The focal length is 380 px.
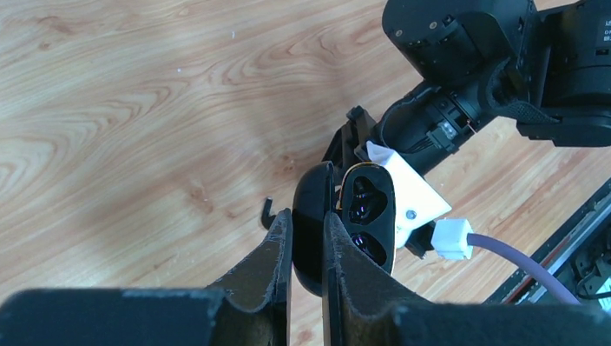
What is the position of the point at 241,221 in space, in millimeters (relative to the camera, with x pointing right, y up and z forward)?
(-60, -46, 356)

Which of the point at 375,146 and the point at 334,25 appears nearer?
the point at 375,146

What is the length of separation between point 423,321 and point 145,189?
1.071 ft

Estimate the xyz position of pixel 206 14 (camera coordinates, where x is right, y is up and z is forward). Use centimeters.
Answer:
(-9.3, 15.0, 35.8)

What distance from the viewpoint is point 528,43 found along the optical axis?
0.217 meters

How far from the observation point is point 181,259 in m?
0.332

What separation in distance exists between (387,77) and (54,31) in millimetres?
327

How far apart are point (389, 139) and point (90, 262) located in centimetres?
25.6

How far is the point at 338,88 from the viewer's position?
0.409 m

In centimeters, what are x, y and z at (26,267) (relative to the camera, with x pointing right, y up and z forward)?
(-21.2, -7.2, 28.7)

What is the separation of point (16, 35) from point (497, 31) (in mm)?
345

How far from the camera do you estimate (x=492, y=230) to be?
0.486 metres

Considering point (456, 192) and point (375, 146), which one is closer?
point (375, 146)

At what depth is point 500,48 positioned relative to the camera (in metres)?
0.208

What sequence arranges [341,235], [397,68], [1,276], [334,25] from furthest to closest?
1. [397,68]
2. [334,25]
3. [1,276]
4. [341,235]

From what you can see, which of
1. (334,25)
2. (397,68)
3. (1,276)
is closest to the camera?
(1,276)

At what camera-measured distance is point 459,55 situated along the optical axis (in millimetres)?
218

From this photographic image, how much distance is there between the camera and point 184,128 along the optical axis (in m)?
0.341

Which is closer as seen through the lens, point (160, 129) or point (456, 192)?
point (160, 129)

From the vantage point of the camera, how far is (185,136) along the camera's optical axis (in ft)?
1.119

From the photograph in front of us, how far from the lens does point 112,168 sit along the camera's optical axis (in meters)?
0.315

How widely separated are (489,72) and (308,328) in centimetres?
28.4

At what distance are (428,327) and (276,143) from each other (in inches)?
13.67
